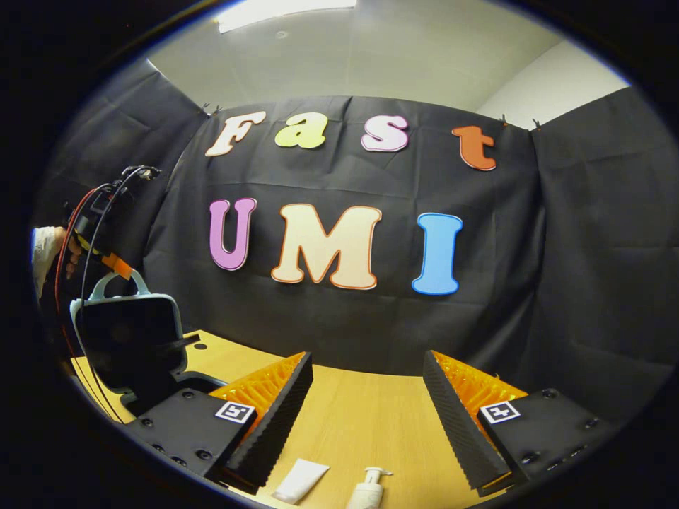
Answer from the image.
Which is nearest the camera out of the spot at [257, 107] and the spot at [193, 315]?
=> the spot at [193, 315]
distance camera the spot at [466, 144]
=> 84.9 cm
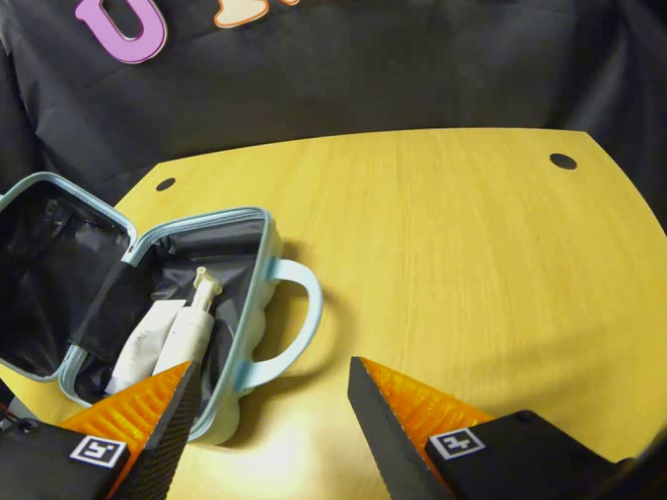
Which is nearest the camera out of the pale blue suitcase located at [241, 338] and the white pump bottle located at [189, 330]?
=> the pale blue suitcase
distance camera the wooden table located at [478, 269]
=> 36.7 cm
